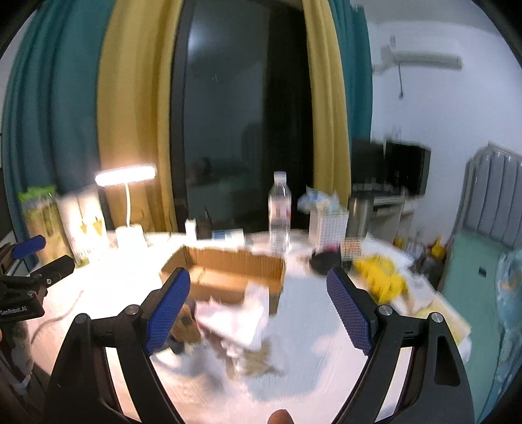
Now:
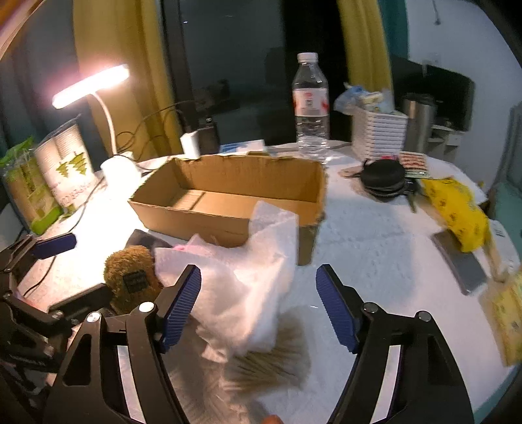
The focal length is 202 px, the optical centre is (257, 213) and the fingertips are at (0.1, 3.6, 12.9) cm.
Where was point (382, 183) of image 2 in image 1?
[323, 266]
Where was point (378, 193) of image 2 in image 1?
[321, 272]
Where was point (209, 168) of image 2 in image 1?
[210, 255]
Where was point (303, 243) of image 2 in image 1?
[272, 302]
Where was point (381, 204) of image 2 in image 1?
[321, 279]
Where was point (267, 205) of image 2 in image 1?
[254, 284]
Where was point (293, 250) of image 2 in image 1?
[267, 305]
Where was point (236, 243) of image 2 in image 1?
[234, 301]
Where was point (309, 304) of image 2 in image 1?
[277, 334]
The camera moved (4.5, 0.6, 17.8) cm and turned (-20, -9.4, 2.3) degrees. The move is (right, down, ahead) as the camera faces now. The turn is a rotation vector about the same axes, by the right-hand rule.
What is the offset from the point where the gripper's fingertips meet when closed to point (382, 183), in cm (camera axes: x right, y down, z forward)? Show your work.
In image 1: (323, 266)
Lens distortion: too large to triangulate
Depth ≈ 25.9 cm
Right of the camera ≈ 18.8 cm
Down from the camera ≈ -4.5 cm
From the fingertips = (right, down, depth) - fingertips = (18.8, -4.5, 25.9) - (0.1, 3.6, 12.9) = (18.7, -8.1, 13.0) cm
Between the fingers? no
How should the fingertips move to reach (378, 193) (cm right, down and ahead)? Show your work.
In image 1: (321, 272)
Lens distortion: too large to triangulate
Depth ≈ 26.8 cm
Right of the camera ≈ 18.5 cm
Down from the camera ≈ -3.0 cm
From the fingertips = (right, down, depth) - fingertips = (18.5, -3.0, 26.8) - (0.1, 3.6, 12.9) = (18.4, -6.6, 13.9) cm
Between the fingers? no
